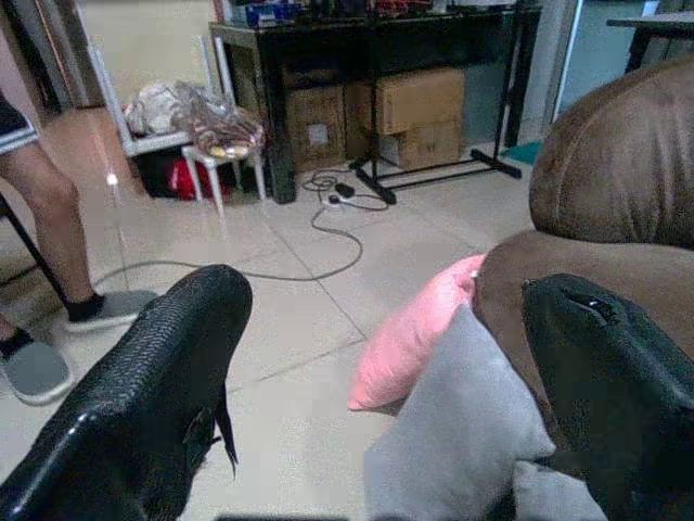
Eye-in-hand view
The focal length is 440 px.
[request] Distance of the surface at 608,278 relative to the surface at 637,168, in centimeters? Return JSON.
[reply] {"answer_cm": 24.4}
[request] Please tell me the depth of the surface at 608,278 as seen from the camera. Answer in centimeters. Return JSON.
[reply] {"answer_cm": 69.8}
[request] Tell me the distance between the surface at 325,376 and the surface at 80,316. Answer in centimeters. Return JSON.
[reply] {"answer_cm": 77.3}
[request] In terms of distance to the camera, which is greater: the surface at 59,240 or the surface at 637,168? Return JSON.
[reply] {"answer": "surface at 59,240"}
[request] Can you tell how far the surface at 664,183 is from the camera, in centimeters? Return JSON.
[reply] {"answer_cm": 79.7}
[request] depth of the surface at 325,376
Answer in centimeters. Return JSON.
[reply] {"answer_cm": 110.9}
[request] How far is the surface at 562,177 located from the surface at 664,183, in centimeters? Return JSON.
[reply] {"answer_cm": 17.6}
